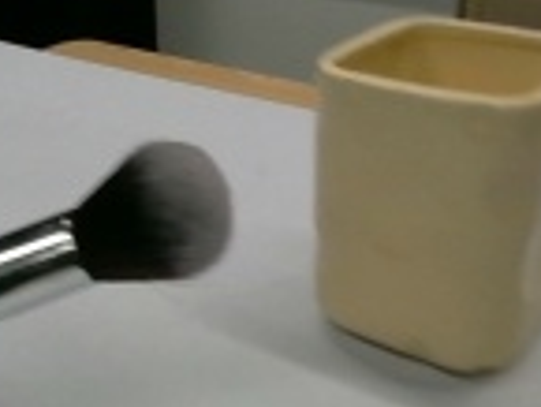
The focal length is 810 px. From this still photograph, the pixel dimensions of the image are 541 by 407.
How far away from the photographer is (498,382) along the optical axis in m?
0.300

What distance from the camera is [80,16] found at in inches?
66.74

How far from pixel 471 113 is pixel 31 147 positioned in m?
0.329

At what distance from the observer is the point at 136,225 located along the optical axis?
0.634ft

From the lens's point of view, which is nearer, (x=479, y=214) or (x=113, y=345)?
(x=479, y=214)

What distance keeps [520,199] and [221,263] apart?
6.23 inches

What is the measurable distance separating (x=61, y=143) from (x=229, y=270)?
19.1cm

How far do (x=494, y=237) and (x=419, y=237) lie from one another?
25 mm

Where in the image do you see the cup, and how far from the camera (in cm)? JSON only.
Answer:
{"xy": [453, 188], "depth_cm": 26.2}

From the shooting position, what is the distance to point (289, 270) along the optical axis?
1.215 ft

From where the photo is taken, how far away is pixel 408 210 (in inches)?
10.85

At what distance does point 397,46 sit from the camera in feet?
1.055

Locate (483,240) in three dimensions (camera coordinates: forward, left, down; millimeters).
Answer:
(265, -69, 12)

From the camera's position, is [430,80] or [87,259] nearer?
[87,259]

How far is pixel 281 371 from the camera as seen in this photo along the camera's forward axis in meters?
0.307

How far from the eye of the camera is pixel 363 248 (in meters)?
0.294

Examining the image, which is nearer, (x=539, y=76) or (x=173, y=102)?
(x=539, y=76)

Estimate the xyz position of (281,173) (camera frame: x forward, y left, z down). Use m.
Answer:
(0.462, -0.006, -0.017)
